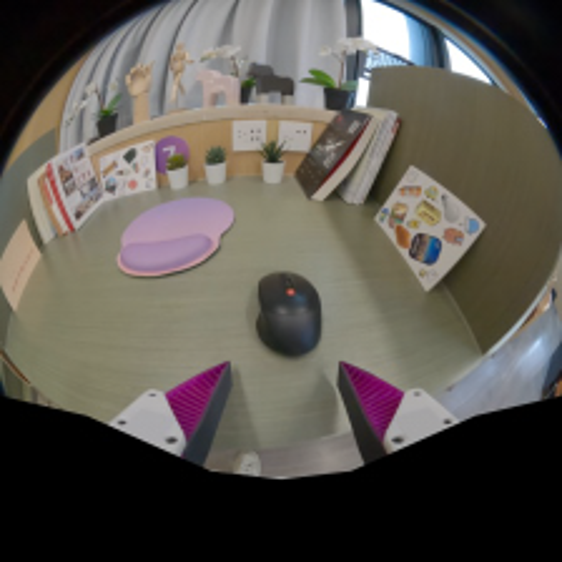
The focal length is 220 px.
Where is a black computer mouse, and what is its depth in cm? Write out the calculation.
Location: (289, 319)
Edges: (259, 314), (319, 314)
Apparent span = 319 - 259 = 60 px
Physical span ≈ 5.9 cm
Distance from the camera = focal length * physical span / apparent span = 220 * 5.9 / 60 = 21.6 cm
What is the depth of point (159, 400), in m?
0.085
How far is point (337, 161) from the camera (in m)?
0.402
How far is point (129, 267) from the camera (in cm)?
27.5
